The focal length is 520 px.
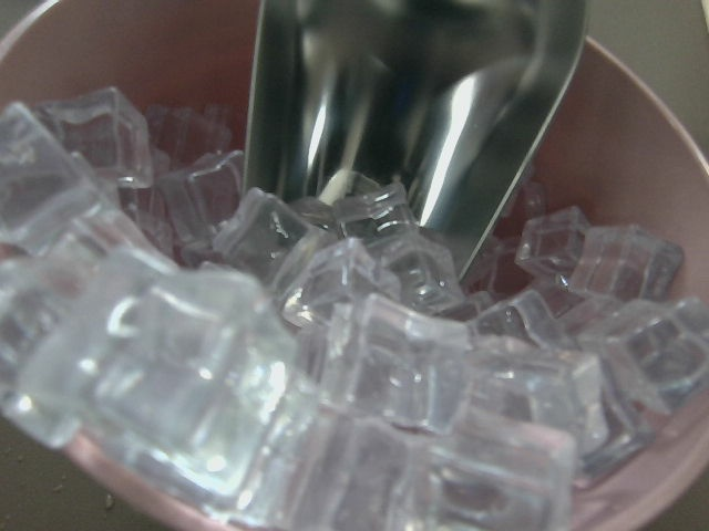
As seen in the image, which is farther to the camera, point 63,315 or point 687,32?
point 687,32

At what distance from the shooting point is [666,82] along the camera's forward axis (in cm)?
30.3

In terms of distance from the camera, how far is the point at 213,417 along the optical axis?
9.4cm

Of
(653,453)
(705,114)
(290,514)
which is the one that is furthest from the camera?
(705,114)

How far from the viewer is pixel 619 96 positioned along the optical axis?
7.03 inches

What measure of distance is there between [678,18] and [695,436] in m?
0.325

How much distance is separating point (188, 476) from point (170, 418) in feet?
0.037

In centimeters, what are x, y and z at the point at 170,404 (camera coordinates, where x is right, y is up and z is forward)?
(-3.3, -2.4, 9.2)

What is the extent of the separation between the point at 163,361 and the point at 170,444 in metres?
0.015

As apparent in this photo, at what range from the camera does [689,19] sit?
0.331 meters

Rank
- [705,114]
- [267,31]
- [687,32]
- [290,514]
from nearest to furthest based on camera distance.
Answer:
[290,514]
[267,31]
[705,114]
[687,32]

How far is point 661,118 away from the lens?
17.1 centimetres

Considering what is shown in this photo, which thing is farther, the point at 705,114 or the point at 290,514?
the point at 705,114

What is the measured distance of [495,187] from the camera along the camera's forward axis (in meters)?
0.180

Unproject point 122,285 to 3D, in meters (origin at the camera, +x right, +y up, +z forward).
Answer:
(-0.047, -0.004, 0.104)

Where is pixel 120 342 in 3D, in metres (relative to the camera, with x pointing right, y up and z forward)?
(-0.044, -0.014, 0.096)

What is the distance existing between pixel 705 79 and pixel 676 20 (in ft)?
0.170

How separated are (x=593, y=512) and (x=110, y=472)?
0.095 meters

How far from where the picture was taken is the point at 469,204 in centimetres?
18.2

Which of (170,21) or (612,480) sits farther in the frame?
(170,21)

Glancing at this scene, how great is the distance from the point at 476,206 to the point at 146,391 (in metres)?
0.127

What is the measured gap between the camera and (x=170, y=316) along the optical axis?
0.100m

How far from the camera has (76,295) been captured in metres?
0.103
